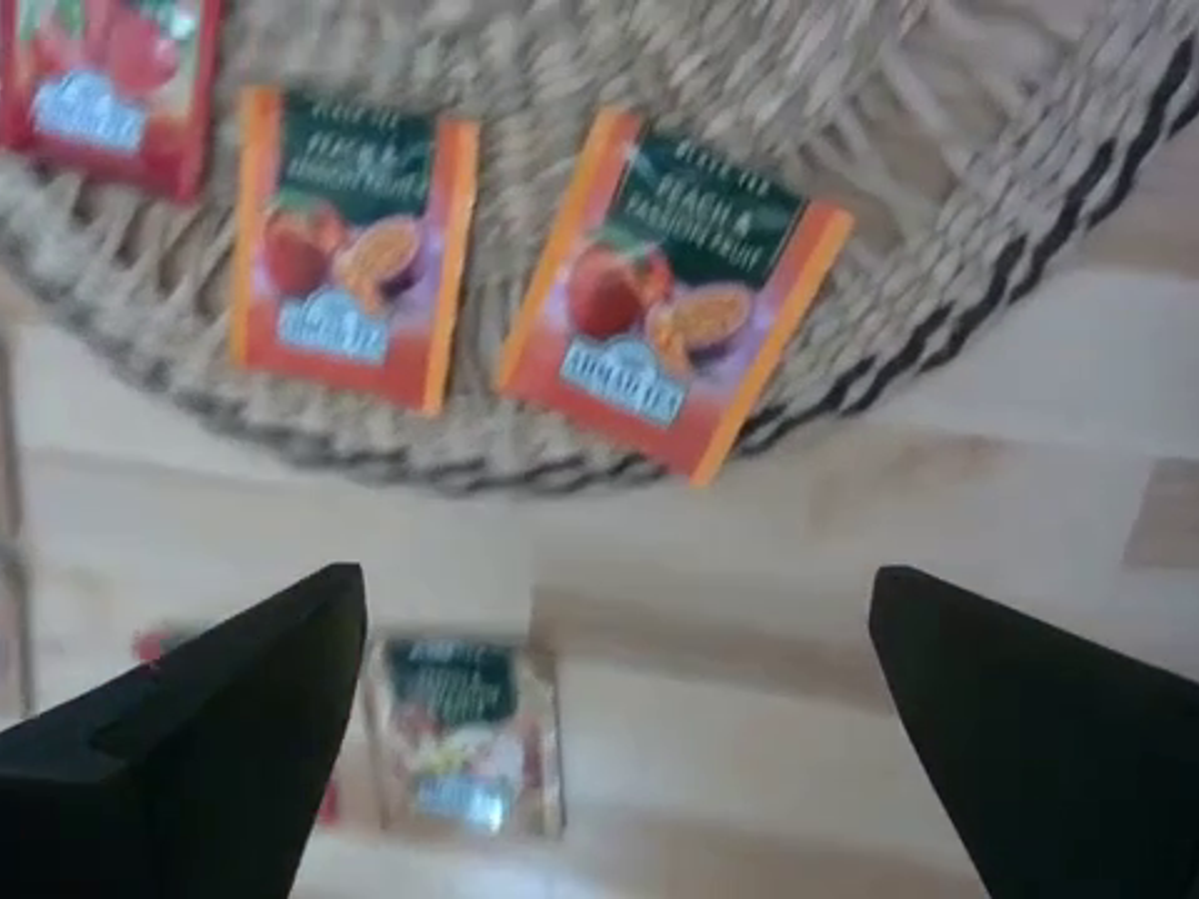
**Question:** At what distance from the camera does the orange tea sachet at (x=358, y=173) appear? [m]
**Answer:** about 0.213 m

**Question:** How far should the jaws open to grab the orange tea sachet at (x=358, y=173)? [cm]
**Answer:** about 6.4 cm

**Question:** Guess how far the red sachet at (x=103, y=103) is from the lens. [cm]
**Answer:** about 22.4 cm

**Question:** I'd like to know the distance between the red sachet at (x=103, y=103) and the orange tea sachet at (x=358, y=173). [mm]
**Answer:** about 78 mm

